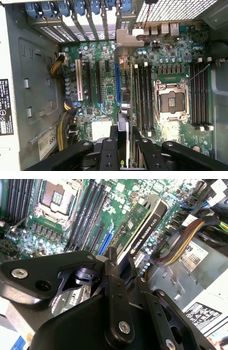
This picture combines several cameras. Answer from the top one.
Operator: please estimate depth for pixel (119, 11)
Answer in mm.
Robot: 189 mm from the camera.
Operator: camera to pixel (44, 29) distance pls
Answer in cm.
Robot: 21.2 cm, roughly.
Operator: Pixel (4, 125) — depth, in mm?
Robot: It's about 161 mm away.
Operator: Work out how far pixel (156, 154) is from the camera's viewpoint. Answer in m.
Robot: It's roughly 0.089 m from the lens.
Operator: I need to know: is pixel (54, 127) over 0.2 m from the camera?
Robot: Yes.
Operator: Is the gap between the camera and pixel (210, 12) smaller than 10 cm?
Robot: No.
